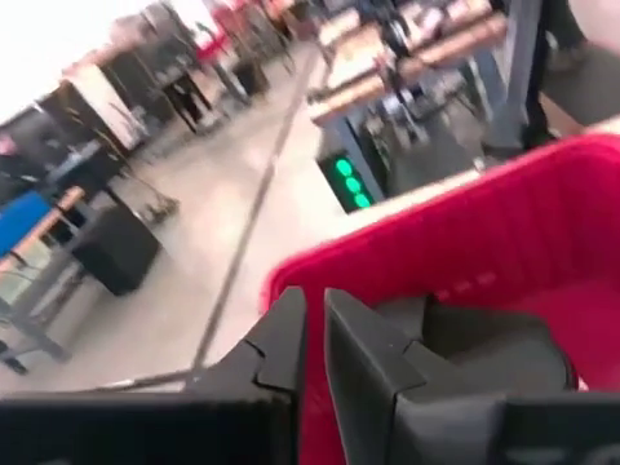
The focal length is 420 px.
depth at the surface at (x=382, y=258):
0.57 m
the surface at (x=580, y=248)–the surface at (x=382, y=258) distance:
0.24 m
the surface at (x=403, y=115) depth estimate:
2.69 m
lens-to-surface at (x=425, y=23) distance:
1.69 m
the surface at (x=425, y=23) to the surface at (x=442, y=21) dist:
0.07 m
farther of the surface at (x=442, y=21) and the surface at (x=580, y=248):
The surface at (x=442, y=21)
